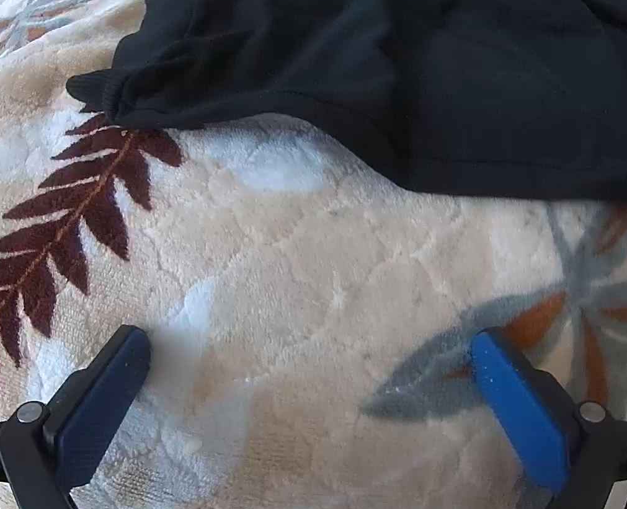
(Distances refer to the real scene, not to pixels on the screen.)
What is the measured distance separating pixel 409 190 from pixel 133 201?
0.10 m

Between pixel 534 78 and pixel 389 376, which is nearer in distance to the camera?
pixel 389 376

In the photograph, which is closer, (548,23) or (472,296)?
(472,296)

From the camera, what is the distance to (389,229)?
0.401ft

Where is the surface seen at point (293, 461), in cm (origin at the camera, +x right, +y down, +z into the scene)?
(-0.6, 5.8, 9.5)

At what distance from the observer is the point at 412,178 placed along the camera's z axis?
12.6cm

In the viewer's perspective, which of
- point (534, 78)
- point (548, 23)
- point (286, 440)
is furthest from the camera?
point (548, 23)

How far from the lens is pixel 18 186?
119mm

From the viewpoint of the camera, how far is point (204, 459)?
9.3 centimetres

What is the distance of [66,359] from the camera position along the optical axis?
0.326 ft

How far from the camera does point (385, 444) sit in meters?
0.10

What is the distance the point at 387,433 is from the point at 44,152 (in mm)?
164

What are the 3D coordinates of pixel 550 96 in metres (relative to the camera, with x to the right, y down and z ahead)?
(0.110, -0.070, 0.140)

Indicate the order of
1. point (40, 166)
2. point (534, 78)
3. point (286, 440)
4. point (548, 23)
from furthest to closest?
point (548, 23), point (534, 78), point (40, 166), point (286, 440)

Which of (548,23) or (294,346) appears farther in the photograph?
(548,23)

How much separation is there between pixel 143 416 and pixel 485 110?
0.17m

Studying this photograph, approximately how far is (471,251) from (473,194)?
0.071ft

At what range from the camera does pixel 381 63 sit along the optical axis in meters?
0.14

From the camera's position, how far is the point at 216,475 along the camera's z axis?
0.300ft

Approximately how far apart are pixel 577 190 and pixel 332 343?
0.11m

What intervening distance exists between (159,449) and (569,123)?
195 mm

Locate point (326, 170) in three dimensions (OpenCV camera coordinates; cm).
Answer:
(0.5, -2.9, 12.9)

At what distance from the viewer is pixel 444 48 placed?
0.520 ft
